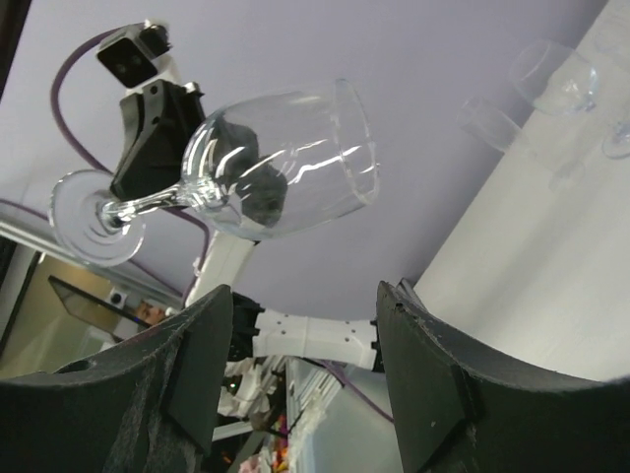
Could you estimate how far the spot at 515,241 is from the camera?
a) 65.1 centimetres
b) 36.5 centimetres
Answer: a
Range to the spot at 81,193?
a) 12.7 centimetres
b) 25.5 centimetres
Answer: b
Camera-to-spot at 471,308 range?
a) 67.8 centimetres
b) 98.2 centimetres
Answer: a
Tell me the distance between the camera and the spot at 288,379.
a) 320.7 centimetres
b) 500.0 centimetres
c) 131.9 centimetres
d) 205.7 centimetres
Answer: c
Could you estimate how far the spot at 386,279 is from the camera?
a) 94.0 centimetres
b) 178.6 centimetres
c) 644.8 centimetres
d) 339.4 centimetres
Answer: a
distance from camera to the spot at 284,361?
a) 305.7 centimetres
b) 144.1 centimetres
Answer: b
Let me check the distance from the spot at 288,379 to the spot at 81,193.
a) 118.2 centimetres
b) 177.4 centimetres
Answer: a
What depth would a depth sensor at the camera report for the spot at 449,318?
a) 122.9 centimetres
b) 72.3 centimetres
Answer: b
